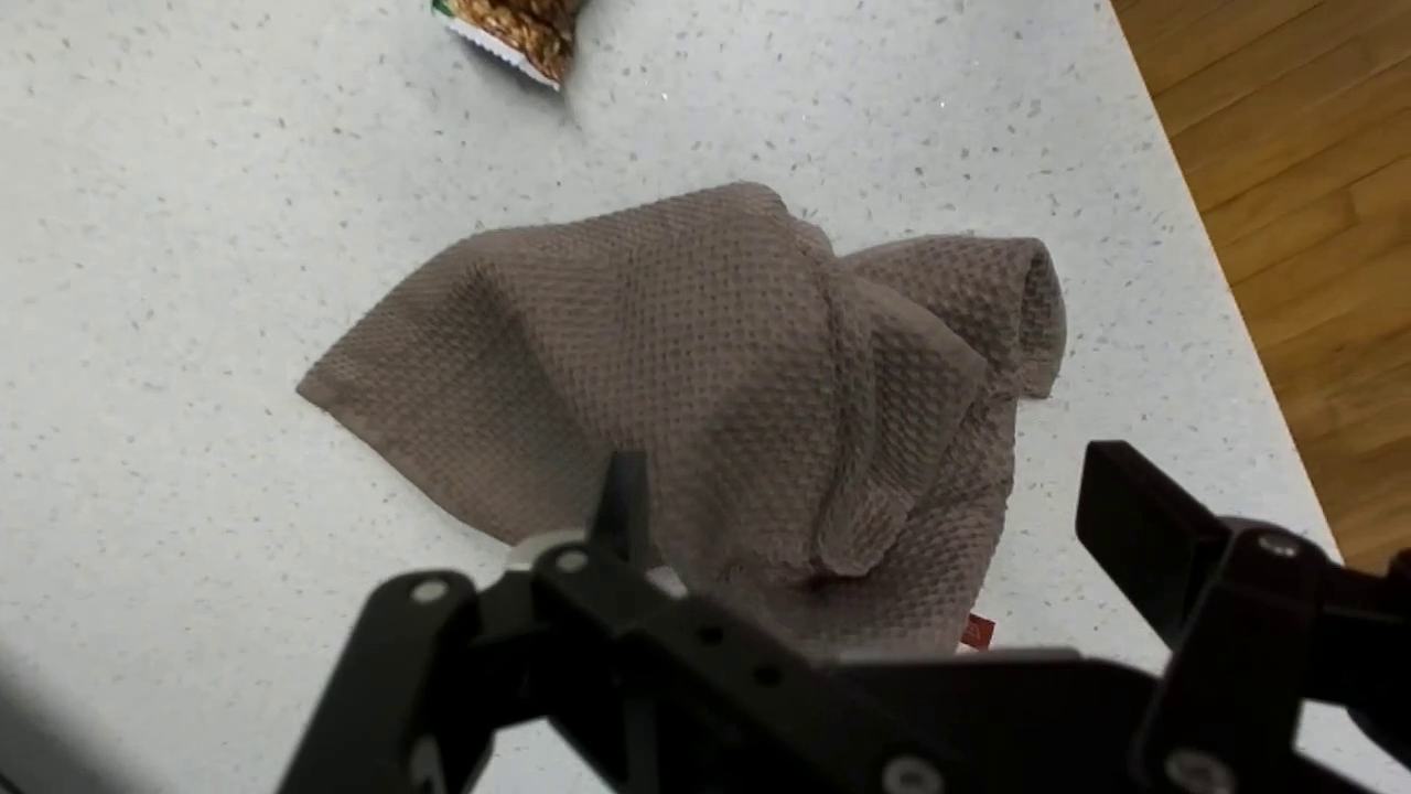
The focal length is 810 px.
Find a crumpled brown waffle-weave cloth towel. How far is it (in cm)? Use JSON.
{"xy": [707, 364], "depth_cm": 24.8}
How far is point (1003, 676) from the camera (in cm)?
9.4
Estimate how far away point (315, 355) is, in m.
0.314
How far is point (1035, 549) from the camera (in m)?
0.323
